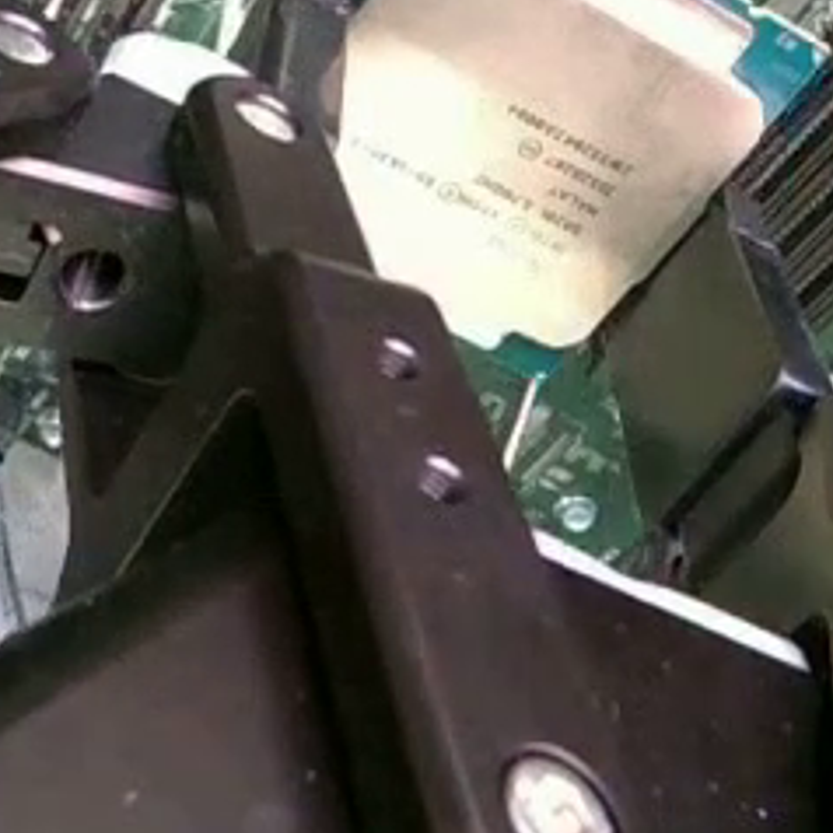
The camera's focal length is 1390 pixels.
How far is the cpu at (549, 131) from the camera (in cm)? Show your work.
Physical size ≈ 4.3 cm
Edge pixels: (353, 14), (692, 217)
Size in pixels = √((692 − 353)² + (217 − 14)²) = 395 px
Depth = focal length × physical size / size in pixels = 1390 × 4.3 / 395 = 15.1 cm
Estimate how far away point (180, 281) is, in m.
0.107
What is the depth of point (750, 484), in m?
0.126
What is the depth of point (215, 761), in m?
0.064
